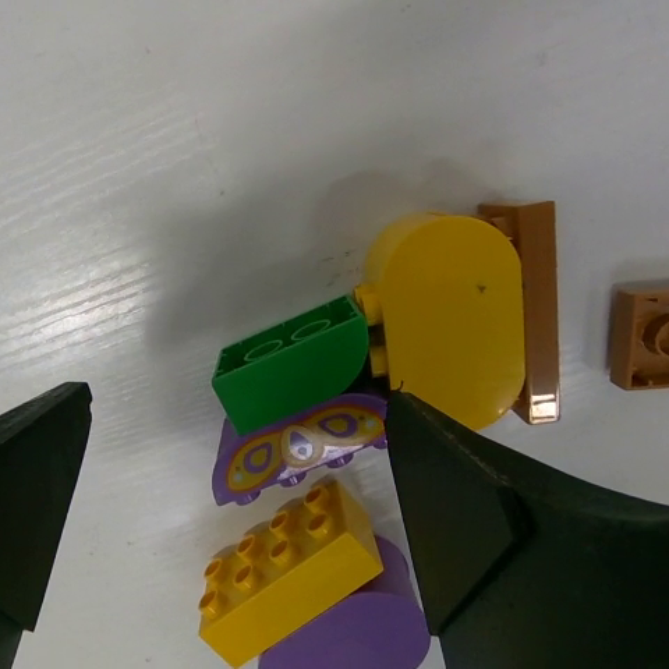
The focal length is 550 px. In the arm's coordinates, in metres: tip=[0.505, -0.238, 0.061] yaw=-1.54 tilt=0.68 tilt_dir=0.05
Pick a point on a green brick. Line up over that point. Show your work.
Green brick: pixel (294, 365)
Where the gripper would land: (236, 391)
Offset right in the picture ≈ 0.016 m
Offset up in the picture ≈ 0.008 m
Picture right, in the arm's axes = (cos(yaw), sin(yaw)) = (cos(-1.54), sin(-1.54)) = (0.031, -1.000)
Picture up, in the arm's axes = (-sin(yaw), cos(yaw)) = (1.000, 0.031)
Move = offset right × picture right + offset up × picture up = 0.016 × (0.031, -1.000) + 0.008 × (1.000, 0.031) = (0.008, -0.016) m
Target = tip + move = (0.505, -0.238) + (0.008, -0.016) = (0.513, -0.254) m
Length of the move = √(0.008² + (-0.016)²) = 0.018 m
Lined up to begin with (within 0.02 m)? 0.018 < 0.02, so yes
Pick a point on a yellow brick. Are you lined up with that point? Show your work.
Yellow brick: pixel (314, 556)
Where the gripper would land: (236, 391)
Offset right in the picture ≈ 0.024 m
Offset up in the picture ≈ -0.055 m
Picture right, in the arm's axes = (cos(yaw), sin(yaw)) = (cos(-1.54), sin(-1.54)) = (0.031, -1.000)
Picture up, in the arm's axes = (-sin(yaw), cos(yaw)) = (1.000, 0.031)
Move = offset right × picture right + offset up × picture up = 0.024 × (0.031, -1.000) + (-0.055) × (1.000, 0.031) = (-0.054, -0.026) m
Target = tip + move = (0.505, -0.238) + (-0.054, -0.026) = (0.451, -0.264) m
Length of the move = √((-0.054)² + (-0.026)²) = 0.060 m
Lined up (within 0.02 m)? 0.060 ≥ 0.02, so no
